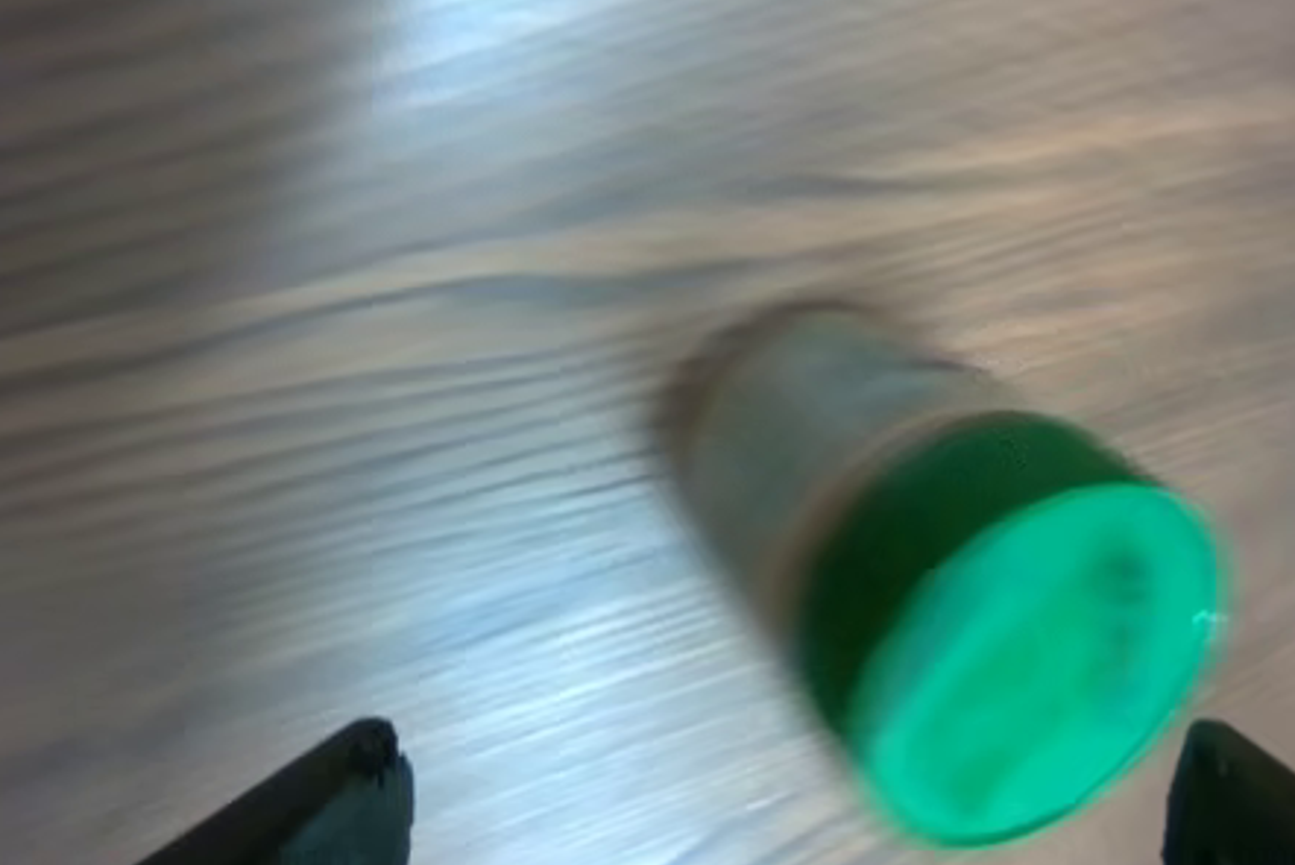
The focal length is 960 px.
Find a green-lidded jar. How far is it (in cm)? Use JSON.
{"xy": [977, 573], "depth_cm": 12.8}
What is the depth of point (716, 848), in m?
0.25
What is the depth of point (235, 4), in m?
0.14
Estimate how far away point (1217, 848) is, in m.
0.09
